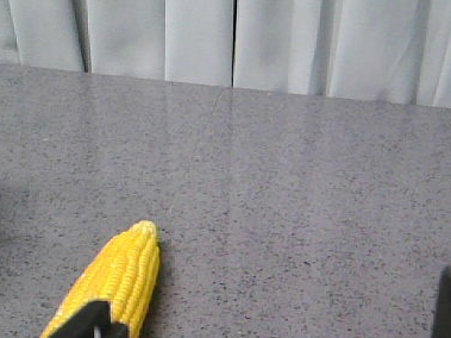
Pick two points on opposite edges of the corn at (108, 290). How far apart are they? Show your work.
Physical size ≈ 5.0 cm
Endpoints: (82, 274), (147, 315)
Apparent size = sqrt((147 - 82)^2 + (315 - 274)^2) = 77 px
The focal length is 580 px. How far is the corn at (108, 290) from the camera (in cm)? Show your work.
Distance from the camera = focal length * physical size / apparent size = 580 * 5.0 / 77 = 37.7 cm
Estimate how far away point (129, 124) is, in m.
0.671
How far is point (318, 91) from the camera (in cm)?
79.7
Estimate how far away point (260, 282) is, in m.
0.448
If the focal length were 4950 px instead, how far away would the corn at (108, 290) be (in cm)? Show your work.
Distance from the camera = focal length * physical size / apparent size = 4950 * 5.0 / 77 = 321.4 cm
